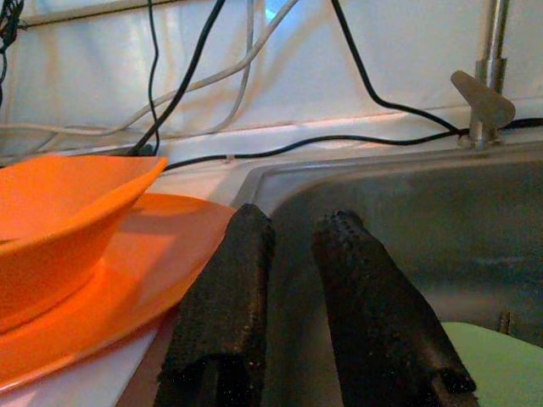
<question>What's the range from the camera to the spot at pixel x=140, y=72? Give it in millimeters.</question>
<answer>~421 mm.</answer>
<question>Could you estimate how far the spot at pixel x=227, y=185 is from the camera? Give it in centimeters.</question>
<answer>~35.8 cm.</answer>
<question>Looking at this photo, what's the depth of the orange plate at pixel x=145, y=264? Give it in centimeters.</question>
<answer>~21.0 cm.</answer>
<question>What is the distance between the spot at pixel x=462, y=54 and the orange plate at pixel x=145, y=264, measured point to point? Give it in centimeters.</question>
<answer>~39.9 cm.</answer>
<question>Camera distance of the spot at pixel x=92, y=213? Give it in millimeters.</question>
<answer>~147 mm.</answer>
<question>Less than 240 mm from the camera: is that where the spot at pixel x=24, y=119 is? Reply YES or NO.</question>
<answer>NO.</answer>
